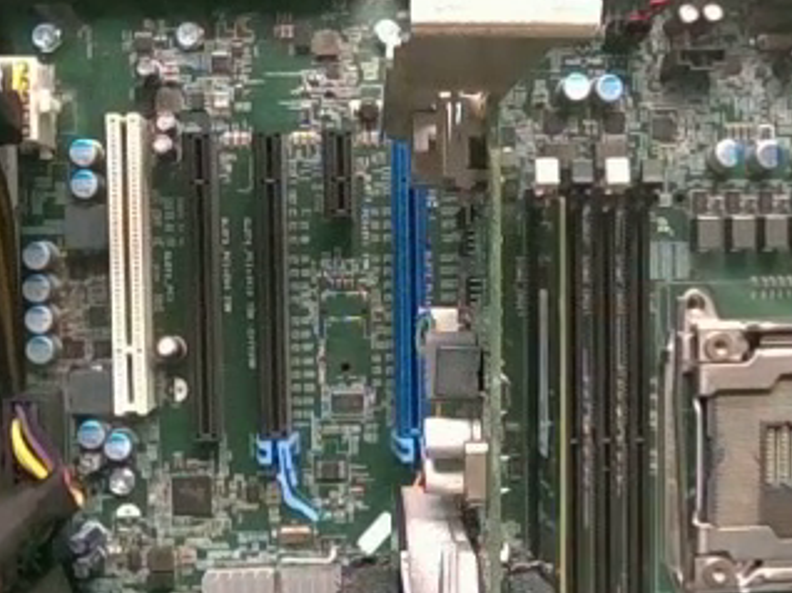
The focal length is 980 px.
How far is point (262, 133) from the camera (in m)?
0.286
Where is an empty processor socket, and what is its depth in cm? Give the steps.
Pixel: (785, 447)
Opposite edges: (782, 321), (786, 592)
Apparent size = √((786 − 782)² + (592 − 321)²) = 271 px
Actual size ≈ 8.4 cm
Depth = focal length × actual size ÷ apparent size = 980 × 8.4 ÷ 271 = 30.4 cm
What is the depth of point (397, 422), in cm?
29.1
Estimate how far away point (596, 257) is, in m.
0.294
